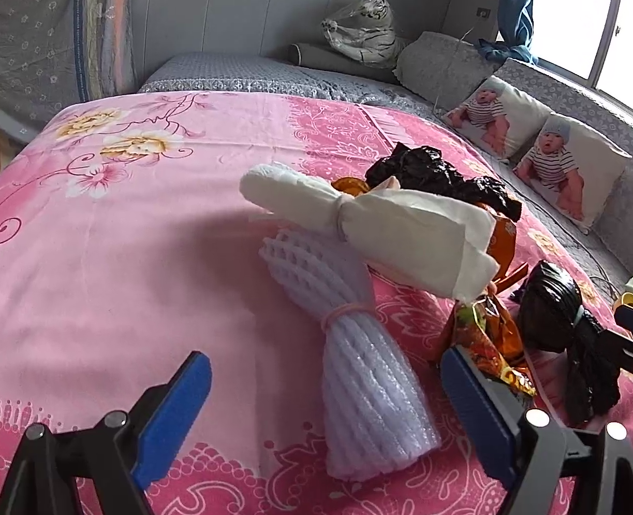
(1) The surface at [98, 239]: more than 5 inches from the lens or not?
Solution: yes
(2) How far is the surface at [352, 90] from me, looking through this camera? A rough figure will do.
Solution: 135 centimeters, roughly.
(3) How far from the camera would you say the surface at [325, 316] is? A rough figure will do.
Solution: The depth is 16 centimeters.
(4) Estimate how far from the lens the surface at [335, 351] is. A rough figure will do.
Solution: That's 13 centimeters.
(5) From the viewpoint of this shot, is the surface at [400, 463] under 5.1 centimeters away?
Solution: no
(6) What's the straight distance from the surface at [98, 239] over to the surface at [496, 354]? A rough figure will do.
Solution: About 25 centimeters apart.
